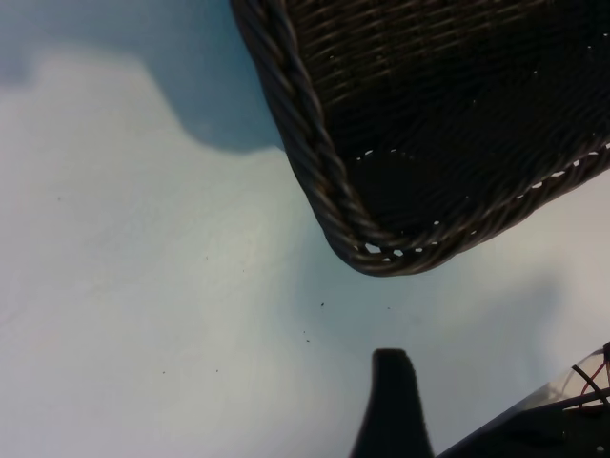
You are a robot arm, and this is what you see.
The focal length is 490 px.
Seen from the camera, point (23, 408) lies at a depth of 0.209 meters.
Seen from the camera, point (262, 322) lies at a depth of 0.245 meters.
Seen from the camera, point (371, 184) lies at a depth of 0.204 meters.
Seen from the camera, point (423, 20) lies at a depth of 0.222 meters.
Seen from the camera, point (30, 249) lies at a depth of 0.193 meters.
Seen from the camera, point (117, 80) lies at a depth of 0.190 meters.
